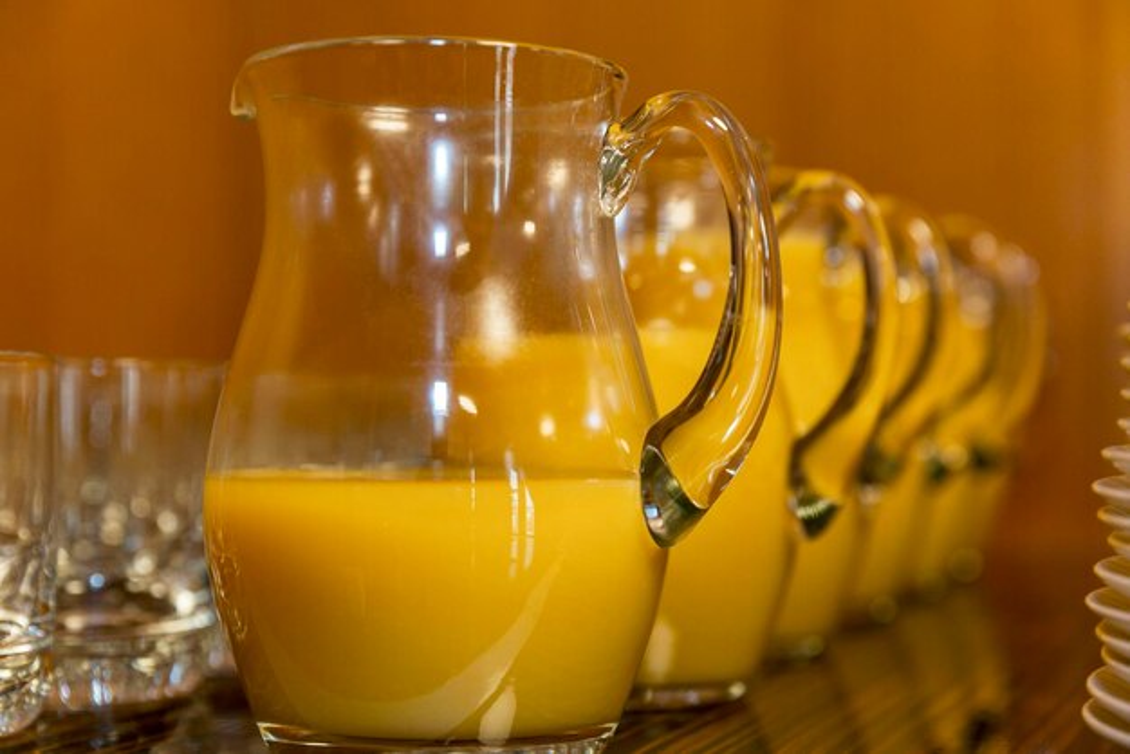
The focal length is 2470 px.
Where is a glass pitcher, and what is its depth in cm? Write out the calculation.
Location: (757, 496)
Opposite edges: (676, 134), (724, 697)
Size in pixels = √((724 - 676)² + (697 - 134)²) = 565 px
Real size ≈ 18.9 cm
Depth = focal length × real size / size in pixels = 2470 × 18.9 / 565 = 82.6 cm
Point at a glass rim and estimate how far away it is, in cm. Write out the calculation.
Location: (414, 44)
Opposite edges: (237, 73), (623, 69)
Size in pixels = √((623 - 237)² + (73 - 69)²) = 386 px
Real size ≈ 11.4 cm
Depth = focal length × real size / size in pixels = 2470 × 11.4 / 386 = 72.9 cm
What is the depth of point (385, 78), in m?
0.700
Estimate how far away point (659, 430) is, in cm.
70.6
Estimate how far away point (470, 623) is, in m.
0.683
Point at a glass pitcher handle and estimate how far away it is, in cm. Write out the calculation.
Location: (744, 323)
Opposite edges: (701, 96), (708, 507)
Size in pixels = √((708 - 701)² + (507 - 96)²) = 411 px
Real size ≈ 11.9 cm
Depth = focal length × real size / size in pixels = 2470 × 11.9 / 411 = 71.5 cm
